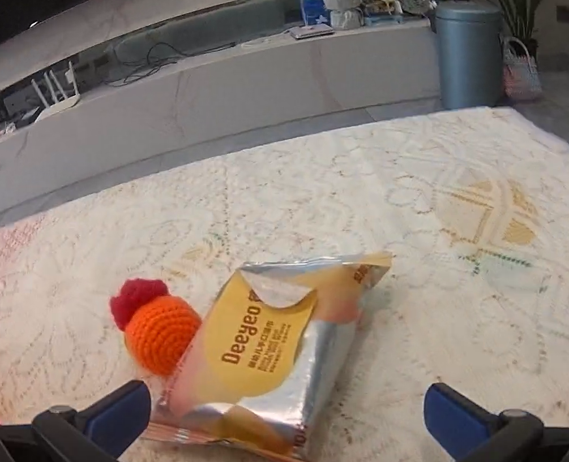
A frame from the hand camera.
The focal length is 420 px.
If I'm looking through this camera, how far away is the point at (133, 192), in cm?
41.3 cm

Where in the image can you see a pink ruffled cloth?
I can't tell, because I don't see any pink ruffled cloth.

